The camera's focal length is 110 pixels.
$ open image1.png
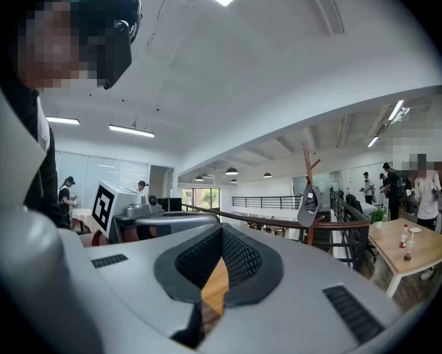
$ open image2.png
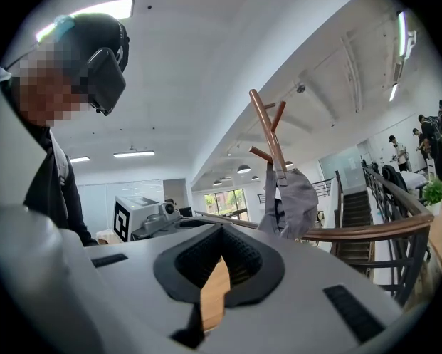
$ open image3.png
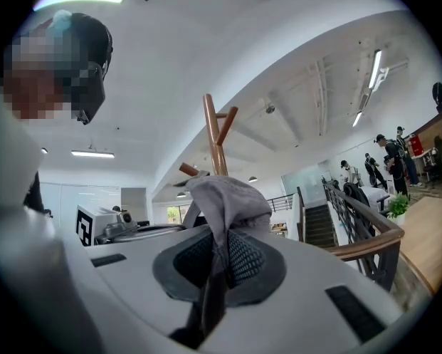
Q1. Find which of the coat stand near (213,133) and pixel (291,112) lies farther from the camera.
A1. pixel (291,112)

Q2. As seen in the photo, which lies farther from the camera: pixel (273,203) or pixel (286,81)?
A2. pixel (273,203)

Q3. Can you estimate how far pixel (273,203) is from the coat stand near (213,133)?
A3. 5.82m

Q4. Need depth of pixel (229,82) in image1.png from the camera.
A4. 1.90m

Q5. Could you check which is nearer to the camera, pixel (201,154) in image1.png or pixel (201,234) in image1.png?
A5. pixel (201,234) in image1.png

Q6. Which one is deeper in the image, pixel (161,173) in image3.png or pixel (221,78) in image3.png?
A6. pixel (161,173) in image3.png

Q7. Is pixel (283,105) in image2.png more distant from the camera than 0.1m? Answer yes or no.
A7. yes

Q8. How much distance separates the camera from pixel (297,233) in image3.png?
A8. 3.20m

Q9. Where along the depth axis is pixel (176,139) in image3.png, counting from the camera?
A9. 1.71m

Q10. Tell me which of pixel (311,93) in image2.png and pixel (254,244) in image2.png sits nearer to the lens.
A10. pixel (254,244) in image2.png

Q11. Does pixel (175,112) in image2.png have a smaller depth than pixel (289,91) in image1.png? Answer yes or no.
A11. no

